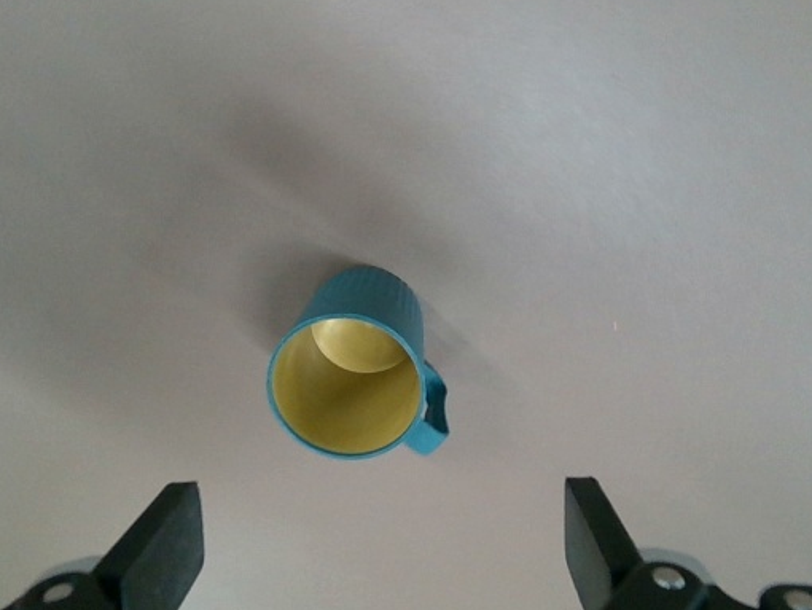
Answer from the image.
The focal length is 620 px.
> is a 15 cm opening between the fingers wide enough for the cup?
yep
> Tell me the move, in the camera's own directions (left/right, up/down, forward/back), that brings the handle at (x=429, y=434) to where the cup at (x=354, y=391) is.
left by 4.6 cm; up by 1.4 cm; forward by 4.6 cm
